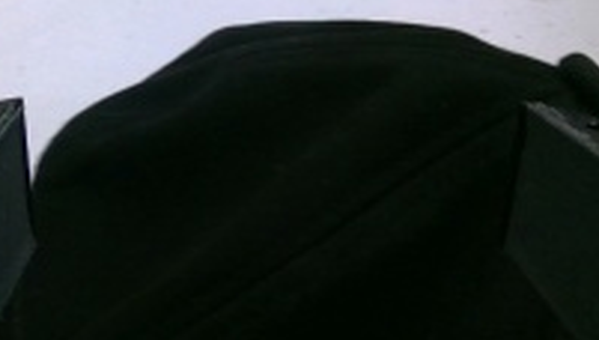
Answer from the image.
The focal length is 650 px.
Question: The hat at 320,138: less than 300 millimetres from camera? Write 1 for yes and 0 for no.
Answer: 1

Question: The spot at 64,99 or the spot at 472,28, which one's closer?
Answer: the spot at 64,99

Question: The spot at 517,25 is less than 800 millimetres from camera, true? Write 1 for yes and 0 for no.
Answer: 1

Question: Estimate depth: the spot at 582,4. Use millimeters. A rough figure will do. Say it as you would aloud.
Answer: four hundred forty-one millimetres

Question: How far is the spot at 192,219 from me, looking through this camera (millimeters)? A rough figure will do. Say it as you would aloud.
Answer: one hundred sixty-six millimetres

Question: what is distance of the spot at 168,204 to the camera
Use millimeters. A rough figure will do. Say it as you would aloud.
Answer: one hundred sixty-nine millimetres

